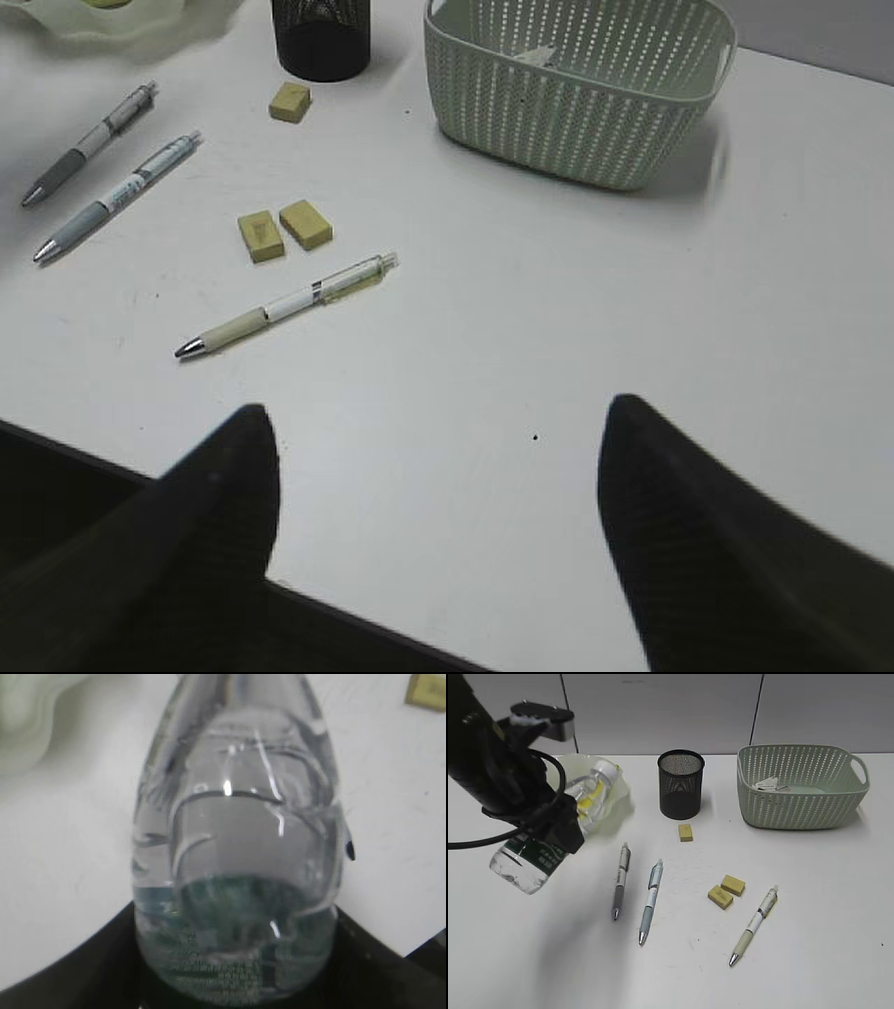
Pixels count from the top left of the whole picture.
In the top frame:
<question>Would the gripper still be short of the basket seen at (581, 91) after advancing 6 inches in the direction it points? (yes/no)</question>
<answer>yes</answer>
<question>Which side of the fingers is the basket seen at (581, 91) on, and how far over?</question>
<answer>It comes to 9.4 centimetres right.</answer>
